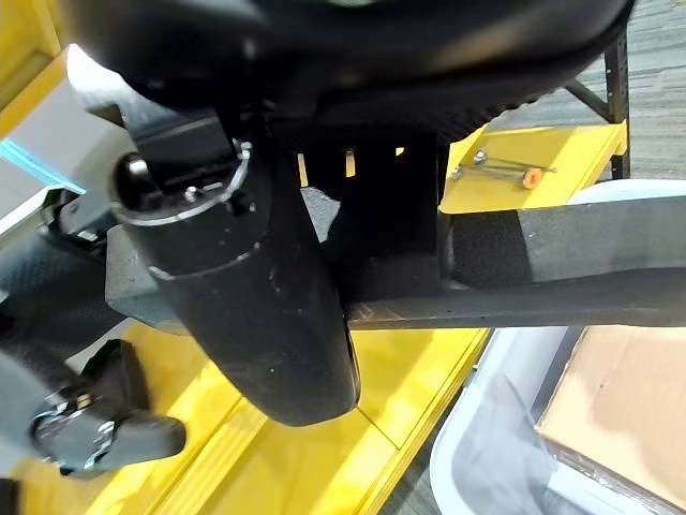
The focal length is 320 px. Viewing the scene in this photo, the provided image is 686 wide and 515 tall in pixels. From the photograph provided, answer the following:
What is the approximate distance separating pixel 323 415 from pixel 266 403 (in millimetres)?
17

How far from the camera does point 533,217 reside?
81mm

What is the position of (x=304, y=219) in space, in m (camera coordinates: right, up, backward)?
(-0.008, 0.010, -0.067)

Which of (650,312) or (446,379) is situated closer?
(650,312)

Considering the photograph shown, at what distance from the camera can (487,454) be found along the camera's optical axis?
34.7 cm

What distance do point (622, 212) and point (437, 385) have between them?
506 mm

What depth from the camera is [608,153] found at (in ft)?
2.080

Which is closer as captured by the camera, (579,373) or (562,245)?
(562,245)

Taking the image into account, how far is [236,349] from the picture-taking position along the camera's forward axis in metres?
0.067

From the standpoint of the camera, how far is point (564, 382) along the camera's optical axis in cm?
39.3

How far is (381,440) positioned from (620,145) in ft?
2.447

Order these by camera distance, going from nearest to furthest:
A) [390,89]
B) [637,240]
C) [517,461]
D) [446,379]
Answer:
[390,89], [637,240], [517,461], [446,379]

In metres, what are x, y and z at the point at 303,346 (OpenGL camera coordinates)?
(-0.008, -0.017, -0.071)

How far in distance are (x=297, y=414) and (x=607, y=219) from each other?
0.091 meters

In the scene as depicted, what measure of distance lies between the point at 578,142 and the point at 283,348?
813 millimetres

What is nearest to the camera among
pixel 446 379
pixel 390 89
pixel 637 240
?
pixel 390 89

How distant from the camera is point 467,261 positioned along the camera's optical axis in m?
0.080

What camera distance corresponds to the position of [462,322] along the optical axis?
85mm

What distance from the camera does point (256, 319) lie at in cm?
6.3

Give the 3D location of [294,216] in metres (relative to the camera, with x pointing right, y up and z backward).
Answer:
(-0.009, 0.010, -0.063)

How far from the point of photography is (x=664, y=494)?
0.973ft

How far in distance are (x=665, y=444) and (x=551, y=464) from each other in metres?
0.121

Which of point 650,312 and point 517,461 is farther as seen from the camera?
point 517,461
